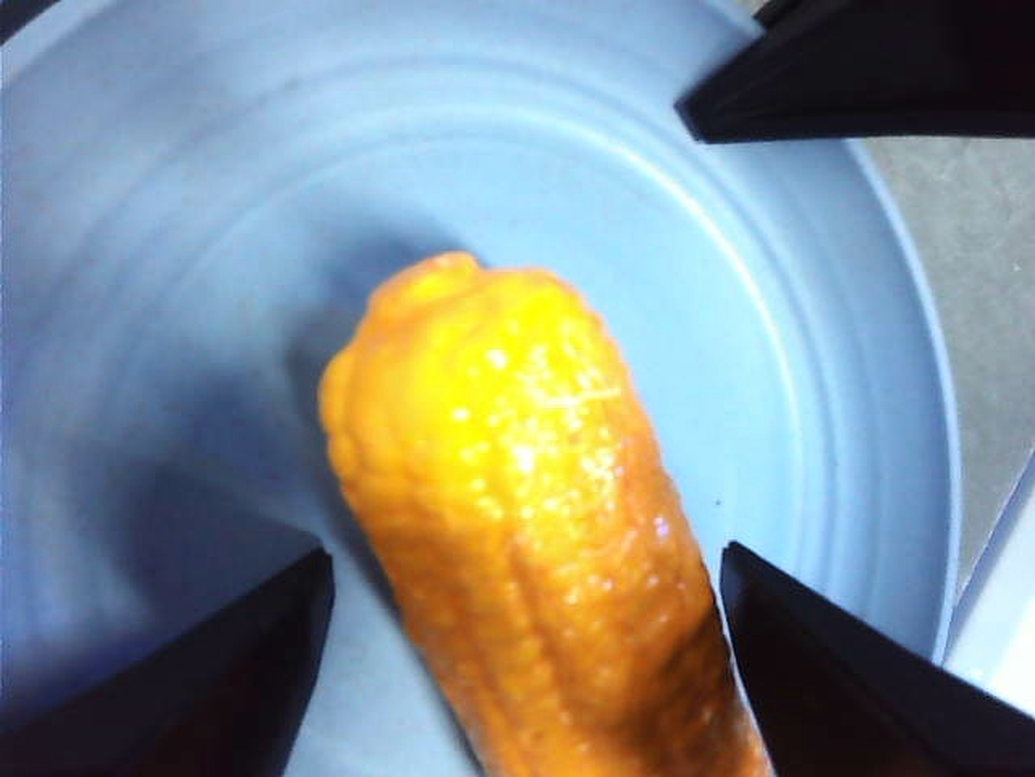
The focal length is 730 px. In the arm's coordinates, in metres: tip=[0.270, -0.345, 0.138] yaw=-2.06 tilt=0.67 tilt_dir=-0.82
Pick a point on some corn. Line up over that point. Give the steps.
Corn: at (526, 533)
Going straight down, the gripper lands at: (535, 566)
Offset right in the image ≈ -0.009 m
Offset up in the image ≈ 0.003 m
Image right, in the arm's axes = (cos(yaw), sin(yaw)) = (cos(-2.06), sin(-2.06)) = (-0.470, -0.883)
Image up, in the arm's axes = (-sin(yaw), cos(yaw)) = (0.883, -0.470)
Move = offset right × image right + offset up × image up = -0.009 × (-0.470, -0.883) + 0.003 × (0.883, -0.470) = (0.007, 0.007) m
Goal = tip + move = (0.270, -0.345) + (0.007, 0.007) = (0.277, -0.338) m
Length of the move = √(0.007² + 0.007²) = 0.010 m
Lined up already (within 0.02 m)? 0.010 < 0.02, so yes
